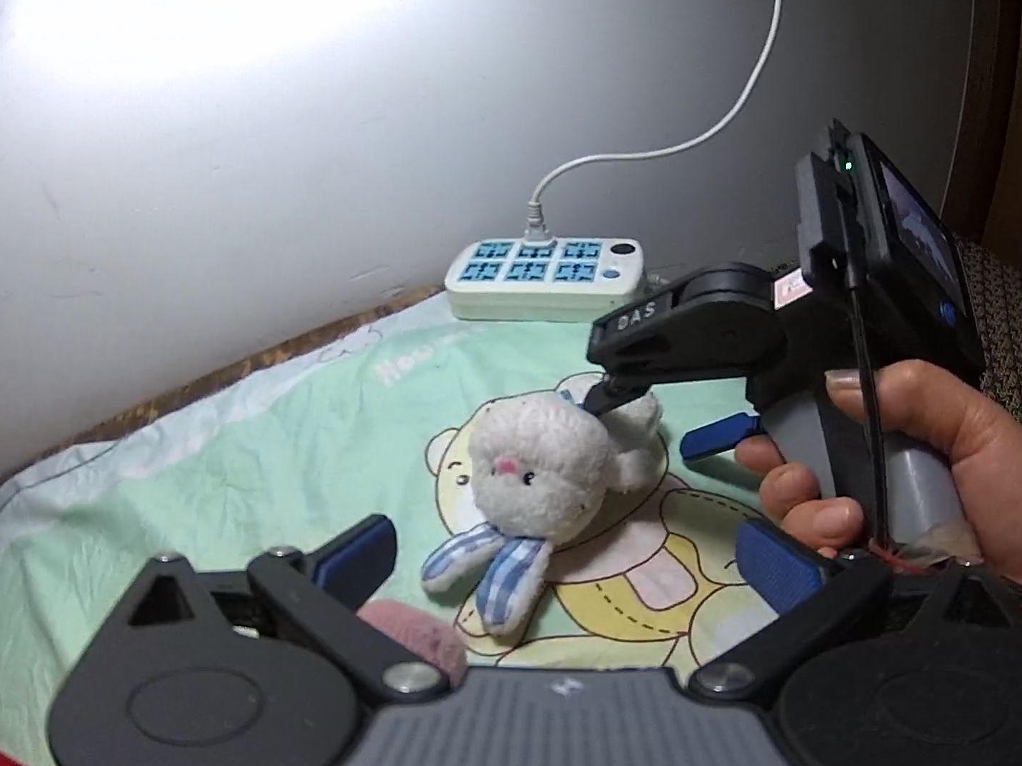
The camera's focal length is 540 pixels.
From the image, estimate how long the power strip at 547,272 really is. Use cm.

Approximately 17.3 cm.

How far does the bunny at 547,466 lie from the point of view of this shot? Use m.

That's 0.248 m.

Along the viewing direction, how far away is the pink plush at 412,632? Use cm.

Depth: 18.8 cm.

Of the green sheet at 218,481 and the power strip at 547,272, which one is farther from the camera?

That would be the power strip.

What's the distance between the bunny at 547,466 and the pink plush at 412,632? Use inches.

Around 3.9 in, point to point.

